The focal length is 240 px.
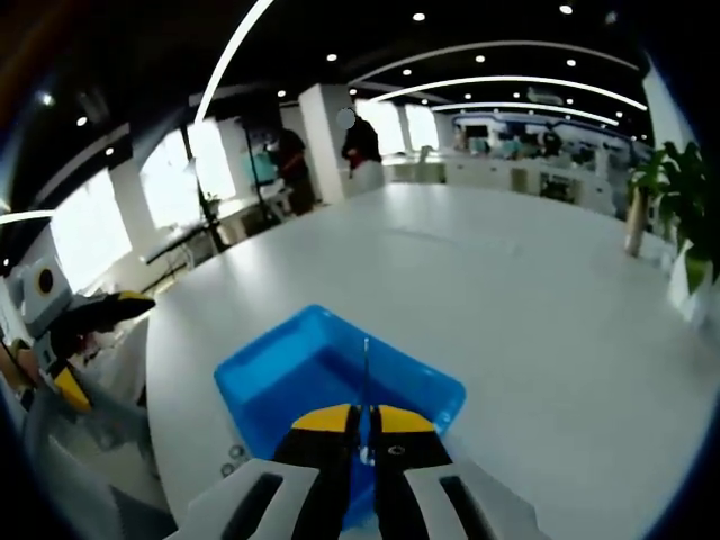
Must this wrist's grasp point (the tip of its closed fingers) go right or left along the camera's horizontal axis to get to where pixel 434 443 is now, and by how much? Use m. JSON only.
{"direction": "right", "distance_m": 0.020}

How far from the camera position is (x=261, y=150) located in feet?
5.20

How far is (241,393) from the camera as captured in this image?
0.19 m

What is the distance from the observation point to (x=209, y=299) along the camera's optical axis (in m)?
0.42

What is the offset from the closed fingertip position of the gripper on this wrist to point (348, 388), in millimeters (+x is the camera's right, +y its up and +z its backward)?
(-17, -28, -76)

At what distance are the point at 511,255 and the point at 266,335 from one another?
0.39 meters

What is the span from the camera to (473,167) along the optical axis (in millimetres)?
2063

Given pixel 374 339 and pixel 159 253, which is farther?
pixel 159 253

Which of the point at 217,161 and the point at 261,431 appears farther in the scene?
the point at 217,161

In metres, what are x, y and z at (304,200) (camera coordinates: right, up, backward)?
(-0.641, 0.966, -2.447)

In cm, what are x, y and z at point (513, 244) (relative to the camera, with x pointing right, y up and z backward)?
(28.9, 8.4, -38.6)

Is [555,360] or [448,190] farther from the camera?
[448,190]

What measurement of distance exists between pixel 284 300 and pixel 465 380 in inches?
11.06

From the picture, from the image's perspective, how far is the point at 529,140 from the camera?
10.191ft

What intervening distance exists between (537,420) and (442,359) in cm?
11.1

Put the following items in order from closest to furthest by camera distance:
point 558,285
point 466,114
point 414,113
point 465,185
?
point 558,285 → point 465,185 → point 466,114 → point 414,113

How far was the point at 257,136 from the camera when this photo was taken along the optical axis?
1493 millimetres

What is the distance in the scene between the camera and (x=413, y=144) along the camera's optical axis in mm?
4879

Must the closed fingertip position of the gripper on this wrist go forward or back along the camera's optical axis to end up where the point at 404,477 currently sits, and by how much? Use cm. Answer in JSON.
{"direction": "back", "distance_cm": 7.6}

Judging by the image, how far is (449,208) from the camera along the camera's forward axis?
2.074ft

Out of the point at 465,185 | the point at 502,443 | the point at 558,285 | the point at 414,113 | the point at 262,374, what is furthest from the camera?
the point at 414,113

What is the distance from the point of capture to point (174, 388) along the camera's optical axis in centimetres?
22.2

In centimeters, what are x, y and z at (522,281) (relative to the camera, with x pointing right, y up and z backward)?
(23.0, 1.0, -28.8)

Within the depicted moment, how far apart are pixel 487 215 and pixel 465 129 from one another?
15.698 ft

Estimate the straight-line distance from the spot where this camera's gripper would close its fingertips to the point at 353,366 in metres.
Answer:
0.09

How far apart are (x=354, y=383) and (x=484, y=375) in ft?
0.39

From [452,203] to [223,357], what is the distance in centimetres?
72.3
